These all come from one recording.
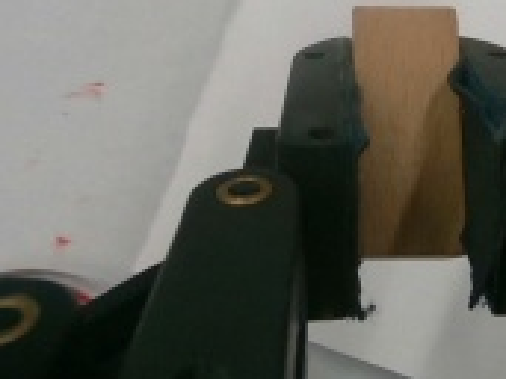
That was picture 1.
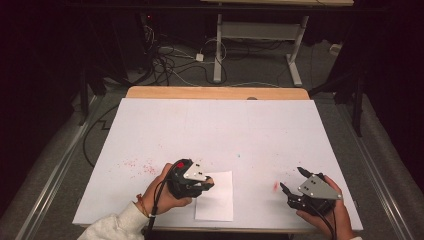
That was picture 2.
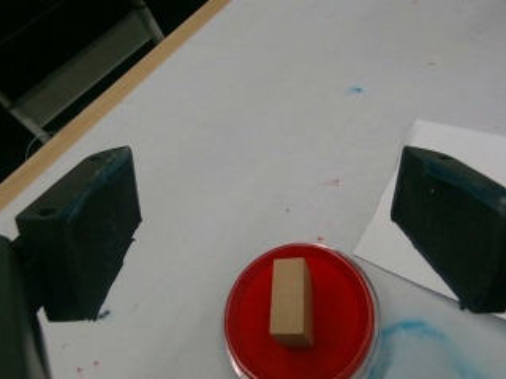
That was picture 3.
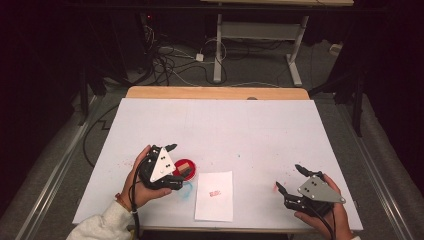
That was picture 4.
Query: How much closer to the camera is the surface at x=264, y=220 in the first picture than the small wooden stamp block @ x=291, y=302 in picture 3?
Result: 7.9 centimeters
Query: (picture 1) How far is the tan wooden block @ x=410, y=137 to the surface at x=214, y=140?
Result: ~8.9 centimeters
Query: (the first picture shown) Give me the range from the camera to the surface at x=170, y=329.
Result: ~6.0 centimeters
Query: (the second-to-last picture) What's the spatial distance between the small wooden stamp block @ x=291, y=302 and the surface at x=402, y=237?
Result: ~8.1 centimeters
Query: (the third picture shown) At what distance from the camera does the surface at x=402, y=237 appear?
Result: ~19.3 centimeters
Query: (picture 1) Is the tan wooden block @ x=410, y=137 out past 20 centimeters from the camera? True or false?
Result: false
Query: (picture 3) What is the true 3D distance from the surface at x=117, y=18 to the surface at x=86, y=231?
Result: ~181.6 centimeters
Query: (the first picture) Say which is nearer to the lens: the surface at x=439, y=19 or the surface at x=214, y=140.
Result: the surface at x=439, y=19
